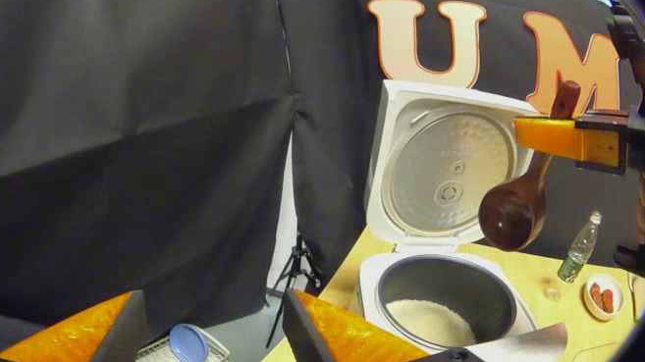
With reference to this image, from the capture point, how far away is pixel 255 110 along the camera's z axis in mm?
840

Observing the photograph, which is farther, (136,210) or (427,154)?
(136,210)

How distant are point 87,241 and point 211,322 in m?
1.069

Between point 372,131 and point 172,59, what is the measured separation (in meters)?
0.670

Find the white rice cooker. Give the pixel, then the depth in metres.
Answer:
(404, 285), 0.464 metres

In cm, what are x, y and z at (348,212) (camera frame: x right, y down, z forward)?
(9.9, 13.1, 117.3)

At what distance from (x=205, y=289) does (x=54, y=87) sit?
2.888 ft

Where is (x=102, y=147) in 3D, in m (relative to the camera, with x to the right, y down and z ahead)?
(-0.327, -0.058, 0.386)

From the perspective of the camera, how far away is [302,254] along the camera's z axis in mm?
1336

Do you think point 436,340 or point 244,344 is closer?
point 436,340

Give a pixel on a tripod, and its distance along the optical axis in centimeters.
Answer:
(297, 267), 138.3 centimeters

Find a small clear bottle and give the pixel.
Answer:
(576, 248)

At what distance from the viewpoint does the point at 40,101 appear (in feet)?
0.886

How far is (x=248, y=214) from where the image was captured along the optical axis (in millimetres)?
1005

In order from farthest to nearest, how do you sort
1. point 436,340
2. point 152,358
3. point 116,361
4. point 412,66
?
point 152,358 → point 412,66 → point 436,340 → point 116,361

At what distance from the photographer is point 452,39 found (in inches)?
29.39

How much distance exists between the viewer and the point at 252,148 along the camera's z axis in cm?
89.1

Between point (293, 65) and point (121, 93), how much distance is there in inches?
27.62

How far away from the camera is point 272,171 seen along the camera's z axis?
1.060 meters

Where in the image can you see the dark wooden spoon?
[517,203]

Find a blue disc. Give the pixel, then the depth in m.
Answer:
[187, 344], 1.048 m

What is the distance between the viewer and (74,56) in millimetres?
302
